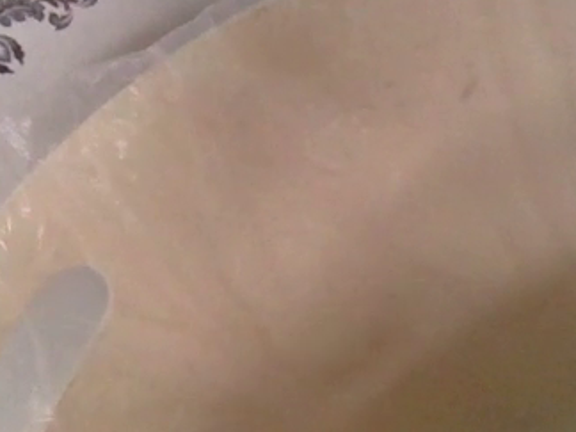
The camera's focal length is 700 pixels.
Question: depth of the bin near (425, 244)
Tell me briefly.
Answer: Approximately 10 inches.

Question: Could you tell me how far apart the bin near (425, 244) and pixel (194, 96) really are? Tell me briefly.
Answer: I get 4 inches.

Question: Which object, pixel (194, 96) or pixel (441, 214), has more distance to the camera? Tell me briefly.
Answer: Looks like pixel (441, 214).

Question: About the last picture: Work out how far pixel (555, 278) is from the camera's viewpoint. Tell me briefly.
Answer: Depth: 11 inches.

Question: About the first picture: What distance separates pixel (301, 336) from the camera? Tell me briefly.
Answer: Roughly 11 inches.

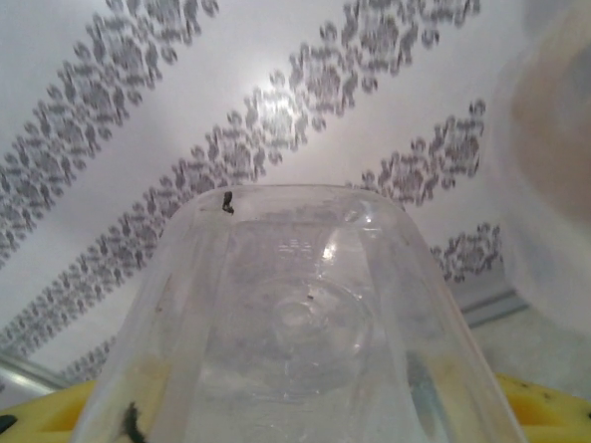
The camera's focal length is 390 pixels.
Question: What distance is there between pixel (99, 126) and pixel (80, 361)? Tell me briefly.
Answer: It comes to 22 inches.

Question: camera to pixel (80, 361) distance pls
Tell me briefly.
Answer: Its depth is about 30 inches.

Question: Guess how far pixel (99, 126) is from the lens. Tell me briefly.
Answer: Pixel (99, 126) sits about 16 inches away.

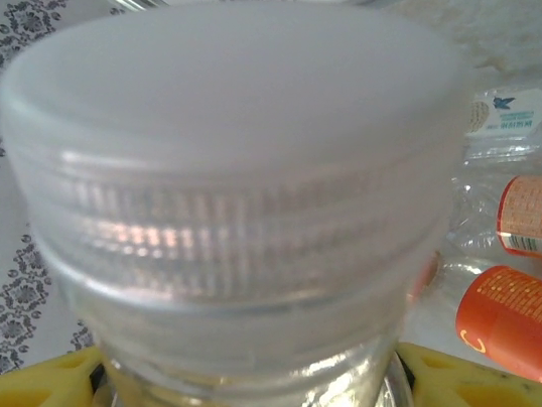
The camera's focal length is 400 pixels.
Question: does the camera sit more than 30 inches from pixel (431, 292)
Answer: No.

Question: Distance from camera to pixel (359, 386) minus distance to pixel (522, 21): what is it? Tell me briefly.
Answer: That's about -11 inches.

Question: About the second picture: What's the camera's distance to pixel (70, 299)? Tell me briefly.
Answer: 24 inches from the camera.

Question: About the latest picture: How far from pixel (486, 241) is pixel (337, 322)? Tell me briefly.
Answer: Approximately 12 inches.

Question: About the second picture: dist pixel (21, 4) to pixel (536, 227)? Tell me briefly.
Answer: Estimated: 17 inches.

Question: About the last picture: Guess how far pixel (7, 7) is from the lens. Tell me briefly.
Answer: Close to 23 inches.

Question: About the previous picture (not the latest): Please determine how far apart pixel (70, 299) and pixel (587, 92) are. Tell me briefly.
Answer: My estimate is 27 inches.

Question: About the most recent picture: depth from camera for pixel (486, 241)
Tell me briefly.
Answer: Pixel (486, 241) sits about 12 inches away.

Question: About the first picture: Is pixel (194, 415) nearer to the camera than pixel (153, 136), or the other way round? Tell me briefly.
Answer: I'd say pixel (153, 136).

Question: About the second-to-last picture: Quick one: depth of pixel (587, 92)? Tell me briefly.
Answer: 9 inches.

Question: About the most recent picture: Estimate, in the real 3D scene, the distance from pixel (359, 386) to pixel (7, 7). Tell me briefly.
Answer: ~29 inches

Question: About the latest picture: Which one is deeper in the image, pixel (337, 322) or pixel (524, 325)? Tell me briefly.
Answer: Pixel (524, 325) is the more distant one.

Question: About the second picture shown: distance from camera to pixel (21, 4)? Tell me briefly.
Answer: It's 13 inches away.

